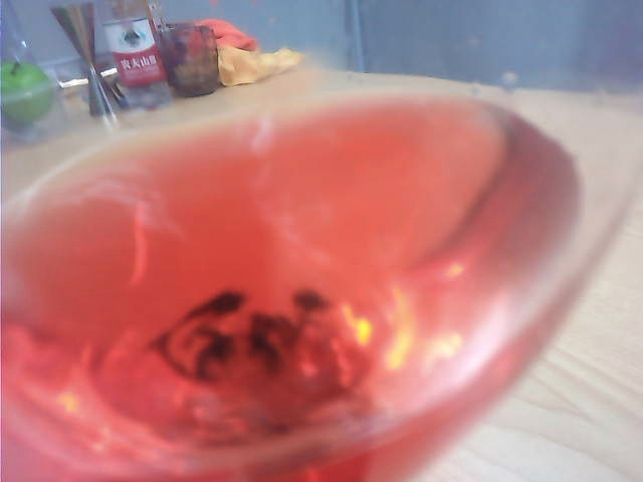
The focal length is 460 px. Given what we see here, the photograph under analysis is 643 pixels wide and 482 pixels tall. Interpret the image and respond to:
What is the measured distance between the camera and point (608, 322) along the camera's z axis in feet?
0.72

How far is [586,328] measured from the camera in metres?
0.22

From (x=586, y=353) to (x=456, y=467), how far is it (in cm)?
8.5

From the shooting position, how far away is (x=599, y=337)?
0.695ft

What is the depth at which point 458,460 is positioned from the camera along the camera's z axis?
169 mm

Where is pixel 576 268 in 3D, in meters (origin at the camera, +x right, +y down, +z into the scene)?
(0.141, 0.016, 0.260)

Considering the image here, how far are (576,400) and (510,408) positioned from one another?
0.086 feet

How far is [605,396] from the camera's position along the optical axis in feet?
0.60

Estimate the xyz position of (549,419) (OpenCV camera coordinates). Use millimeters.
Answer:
(86, 70, 179)

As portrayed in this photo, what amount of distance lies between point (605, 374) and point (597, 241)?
0.373 feet

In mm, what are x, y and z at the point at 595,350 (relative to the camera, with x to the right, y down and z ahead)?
(120, 50, 205)

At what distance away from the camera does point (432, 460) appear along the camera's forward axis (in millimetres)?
170

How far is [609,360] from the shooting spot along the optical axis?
200 mm

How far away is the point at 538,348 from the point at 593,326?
0.03 m

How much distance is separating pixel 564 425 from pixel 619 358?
0.05 metres

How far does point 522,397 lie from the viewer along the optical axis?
0.19 meters

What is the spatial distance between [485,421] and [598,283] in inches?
4.56

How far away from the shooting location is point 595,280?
249 millimetres
